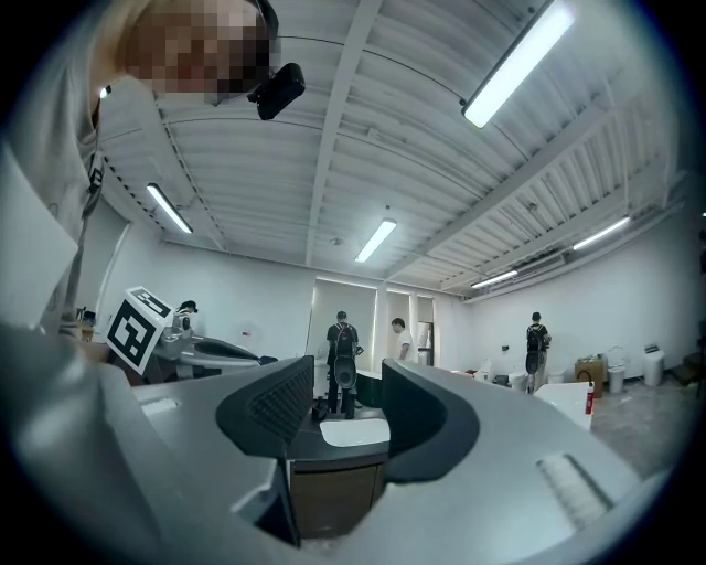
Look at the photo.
pixel (243, 223) depth (from camera) (m): 2.4
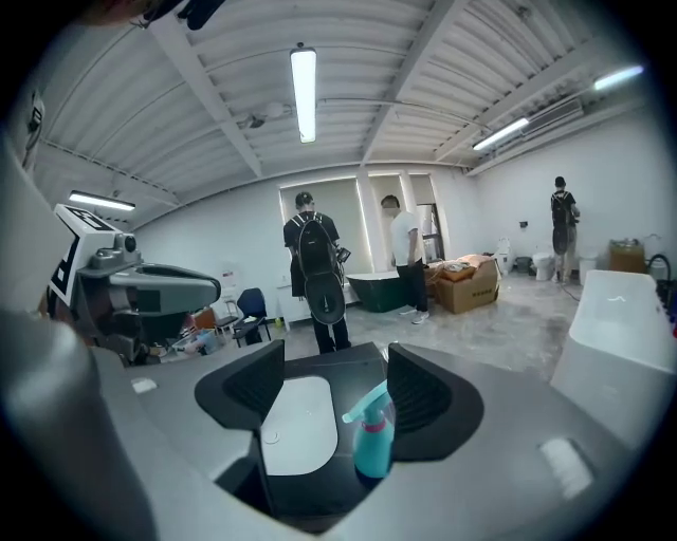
pixel (248, 190) depth (from camera) (m): 2.6
